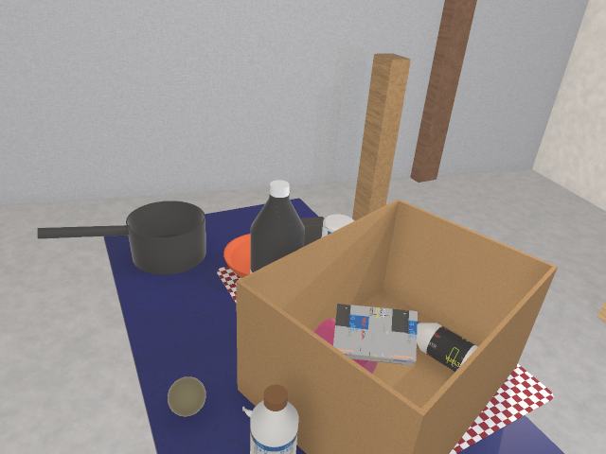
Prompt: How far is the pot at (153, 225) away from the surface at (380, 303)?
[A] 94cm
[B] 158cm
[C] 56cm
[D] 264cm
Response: C

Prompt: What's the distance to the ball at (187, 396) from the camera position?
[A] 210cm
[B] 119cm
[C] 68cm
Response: C

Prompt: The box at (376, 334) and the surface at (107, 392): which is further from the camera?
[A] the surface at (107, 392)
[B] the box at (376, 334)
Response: A

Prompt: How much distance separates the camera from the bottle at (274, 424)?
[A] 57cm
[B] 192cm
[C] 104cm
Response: A

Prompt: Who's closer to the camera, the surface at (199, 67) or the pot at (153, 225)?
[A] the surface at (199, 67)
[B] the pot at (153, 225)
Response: B

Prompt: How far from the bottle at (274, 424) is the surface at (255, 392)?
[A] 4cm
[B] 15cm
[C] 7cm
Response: B

